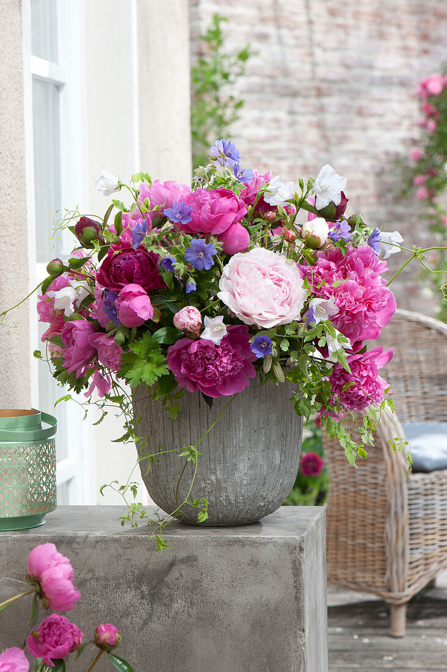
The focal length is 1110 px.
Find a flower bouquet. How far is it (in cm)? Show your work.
Position in the image: (220, 301)
Endpoints: (39, 304), (392, 297)
Size in pixels = sqrt((392 - 39)^2 + (304 - 297)^2) = 353 px
Real size: about 47.4 cm
Distance = focal length * real size / size in pixels = 1110 * 47.4 / 353 = 149.0 cm
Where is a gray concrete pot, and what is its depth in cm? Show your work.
Position in the image: (226, 451)
Endpoints: (140, 456), (300, 448)
Size in pixels = sqrt((300 - 140)^2 + (456 - 448)^2) = 160 px
Real size: about 22.3 cm
Distance = focal length * real size / size in pixels = 1110 * 22.3 / 160 = 154.7 cm
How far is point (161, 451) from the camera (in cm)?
155.6
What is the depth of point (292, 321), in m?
1.461
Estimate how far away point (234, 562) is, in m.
1.520
